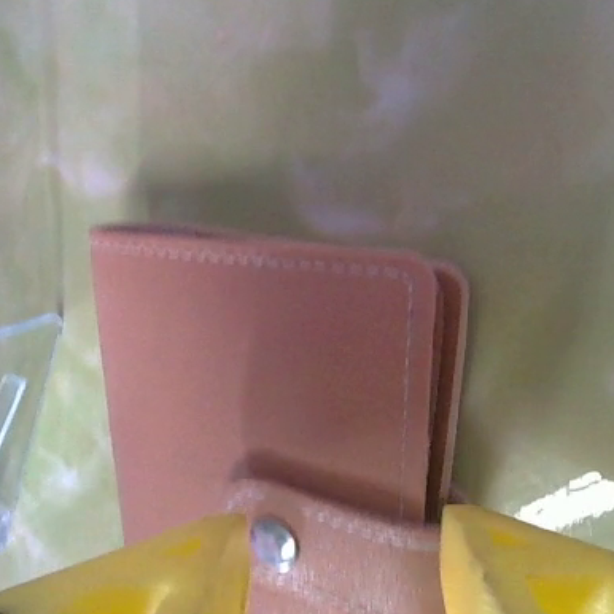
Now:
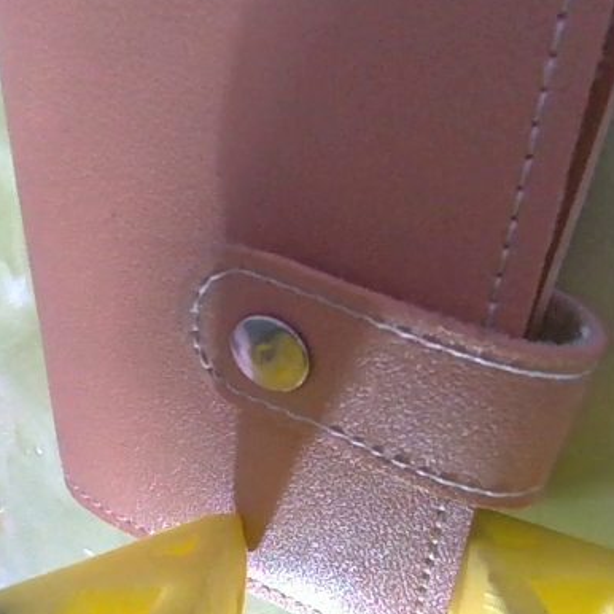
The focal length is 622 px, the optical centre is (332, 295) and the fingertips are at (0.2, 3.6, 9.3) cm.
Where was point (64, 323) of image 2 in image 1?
[137, 518]
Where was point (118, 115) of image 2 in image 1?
[176, 398]
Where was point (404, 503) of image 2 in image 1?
out of view
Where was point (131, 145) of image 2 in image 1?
[184, 414]
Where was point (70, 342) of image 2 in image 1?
[140, 530]
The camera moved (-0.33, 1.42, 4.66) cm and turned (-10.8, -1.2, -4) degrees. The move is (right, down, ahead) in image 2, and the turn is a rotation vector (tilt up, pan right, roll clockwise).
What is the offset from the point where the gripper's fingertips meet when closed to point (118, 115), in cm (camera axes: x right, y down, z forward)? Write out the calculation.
Same point in image 1: (176, 398)
Lens distortion: small
Corrected for the turn = (176, 398) rotated by (10.8, 1.2, 4) degrees = (189, 269)
Shift in y = 269 - 115 = 154 px
Pixels from centre = 269 - 295 = -26 px
Depth = (focal length * move down - pixels from centre * move ahead) / shift = (622 * 1.42 - (-26) * 4.66) / 154 = (883.24 - (-121.16)) / 154 = 1004.4 / 154 = 6.5 cm
Right of the camera = (x - centre x) * depth / focal length = (118 - 332) * 6.5 / 622 = -2.2 cm
Down from the camera = (y - centre y) * depth / focal length = (115 - 295) * 6.5 / 622 = -1.9 cm
From the fingertips = (right, down, depth) - fingertips = (-2.2, -1.9, 6.5) - (0.2, 3.6, 9.3) = (-2.4, -5.5, -2.8) cm
Between the fingers? no
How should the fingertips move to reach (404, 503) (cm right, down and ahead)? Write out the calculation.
Same point in image 1: out of view, so can't triangulate
Estimated depth ≈ 7.4 cm
Right of the camera = (x - centre x) * depth / focal length = (404 - 332) * 7.4 / 622 = 0.9 cm
Down from the camera = (y - centre y) * depth / focal length = (503 - 295) * 7.4 / 622 = 2.5 cm
From the fingertips = (right, down, depth) - fingertips = (0.9, 2.5, 7.4) - (0.2, 3.6, 9.3) = (0.7, -1.1, -1.9) cm
Between the fingers? no
